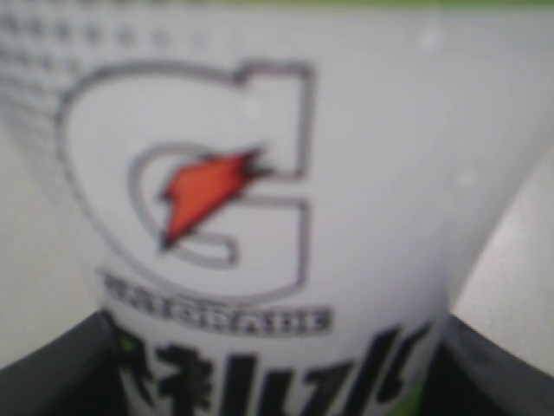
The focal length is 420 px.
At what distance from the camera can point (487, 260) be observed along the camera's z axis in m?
0.205

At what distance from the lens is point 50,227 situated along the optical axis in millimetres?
273

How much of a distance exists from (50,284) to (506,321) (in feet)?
0.716

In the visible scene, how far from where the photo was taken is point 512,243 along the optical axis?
21.3 cm

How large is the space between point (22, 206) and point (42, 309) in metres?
0.118

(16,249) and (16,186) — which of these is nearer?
(16,249)

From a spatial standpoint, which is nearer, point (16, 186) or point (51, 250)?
point (51, 250)

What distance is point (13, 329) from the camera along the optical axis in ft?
0.660

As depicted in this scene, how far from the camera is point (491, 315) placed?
178 mm

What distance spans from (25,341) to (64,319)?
18 millimetres

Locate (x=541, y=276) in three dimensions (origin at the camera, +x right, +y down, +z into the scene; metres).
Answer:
(0.119, 0.039, 0.193)

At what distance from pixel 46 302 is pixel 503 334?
0.210m

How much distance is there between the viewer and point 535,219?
226 mm

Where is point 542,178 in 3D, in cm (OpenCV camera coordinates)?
(15.9, -0.6, 25.7)

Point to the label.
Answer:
(286, 173)

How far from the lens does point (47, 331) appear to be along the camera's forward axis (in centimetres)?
19.8

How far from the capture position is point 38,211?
291 mm
